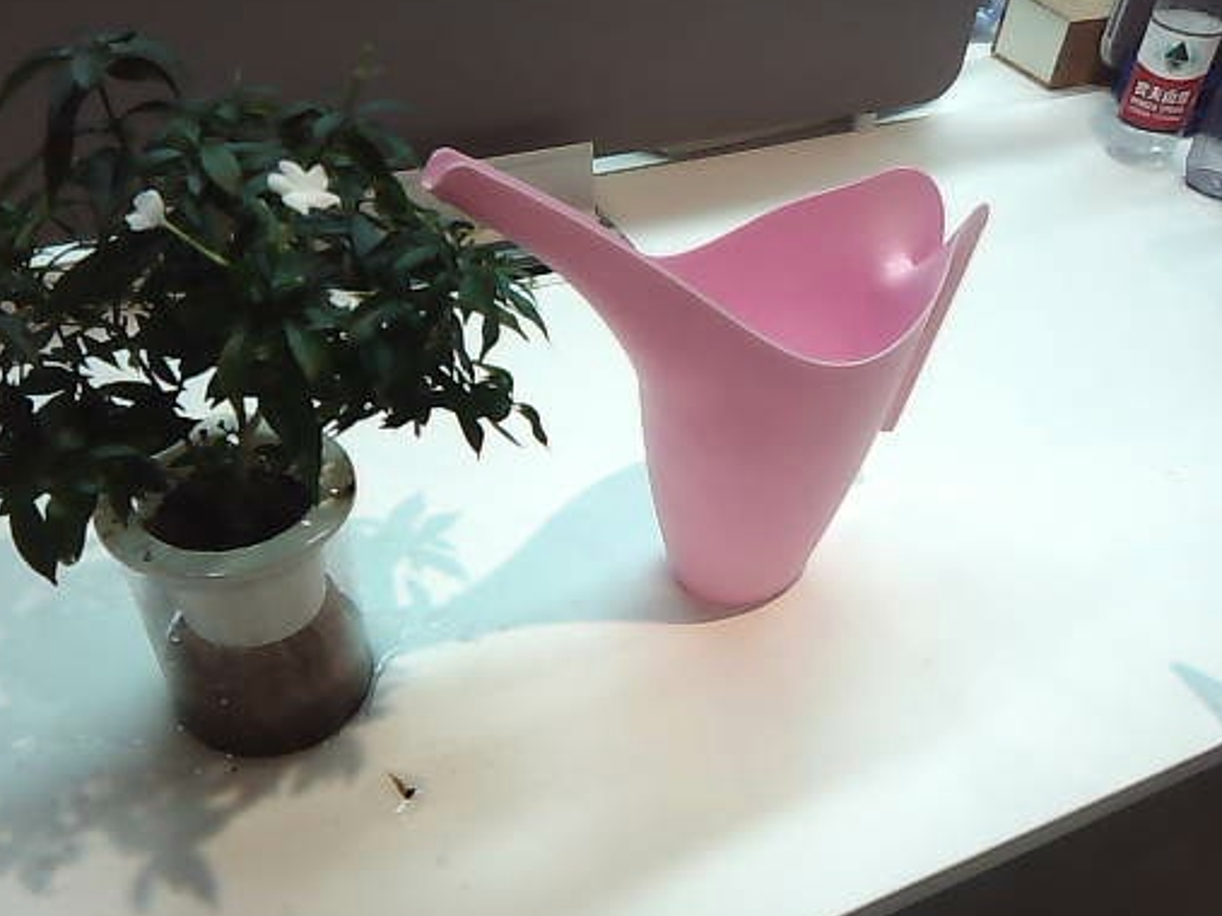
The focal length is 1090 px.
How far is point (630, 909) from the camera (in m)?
0.505
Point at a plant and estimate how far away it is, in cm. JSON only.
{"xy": [261, 273], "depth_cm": 35.4}
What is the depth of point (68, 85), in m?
0.365
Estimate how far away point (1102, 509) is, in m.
0.721
